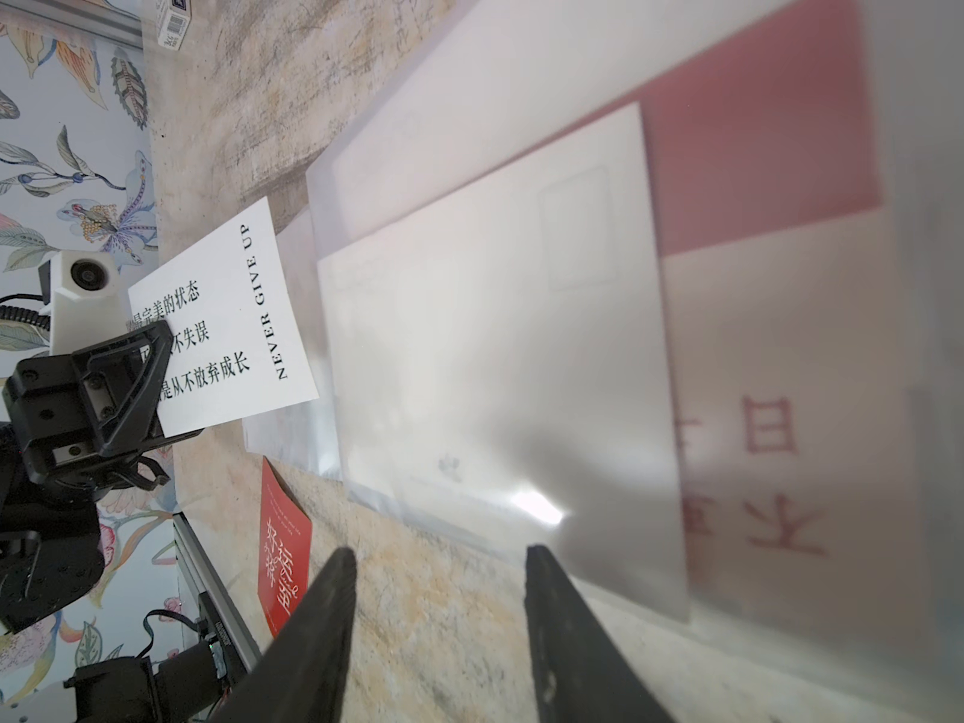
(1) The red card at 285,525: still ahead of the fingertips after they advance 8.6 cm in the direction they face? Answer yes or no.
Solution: Yes
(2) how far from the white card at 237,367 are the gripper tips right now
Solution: About 15.9 cm
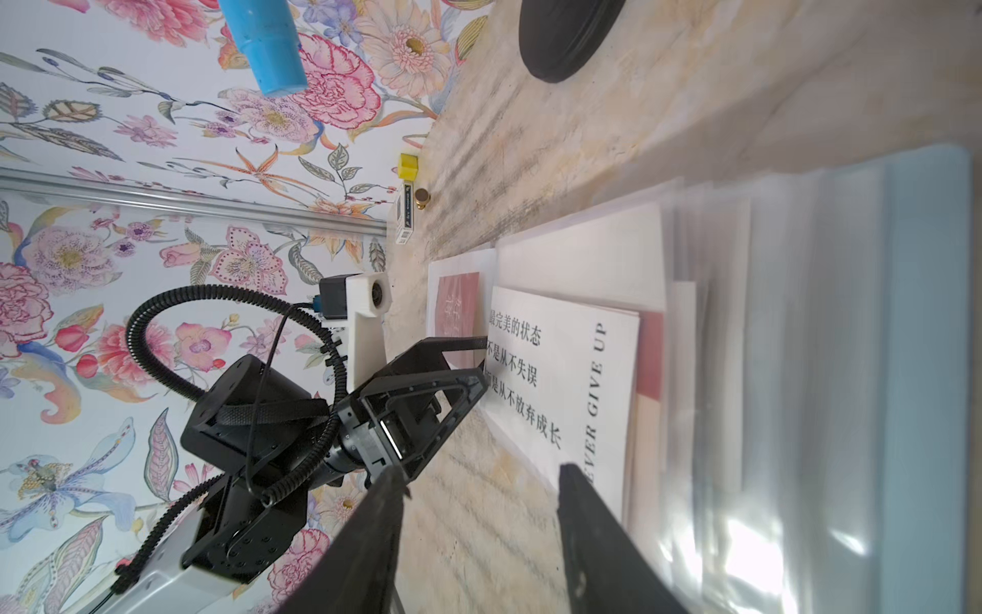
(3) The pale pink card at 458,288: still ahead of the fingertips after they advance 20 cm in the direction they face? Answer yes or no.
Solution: Yes
